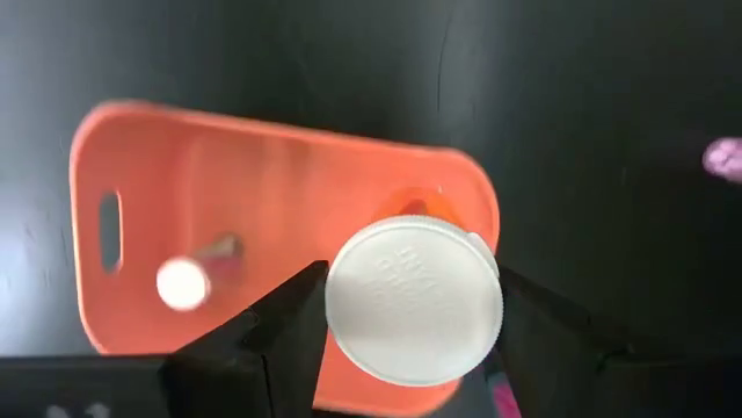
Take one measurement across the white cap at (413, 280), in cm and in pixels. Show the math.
Physical size: about 5.1 cm
Opposite edges: (413, 215), (413, 386)
Size in the image = 386 - 215 = 171 px
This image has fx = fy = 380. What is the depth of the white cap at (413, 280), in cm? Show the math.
Depth = focal length * physical size / size in the image = 380 * 5.1 / 171 = 11.3 cm
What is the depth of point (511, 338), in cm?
8.9
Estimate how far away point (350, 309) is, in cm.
10.8
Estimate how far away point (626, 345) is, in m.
0.061
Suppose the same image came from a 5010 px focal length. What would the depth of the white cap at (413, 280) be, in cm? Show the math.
Depth = focal length * physical size / size in the image = 5010 * 5.1 / 171 = 149.4 cm
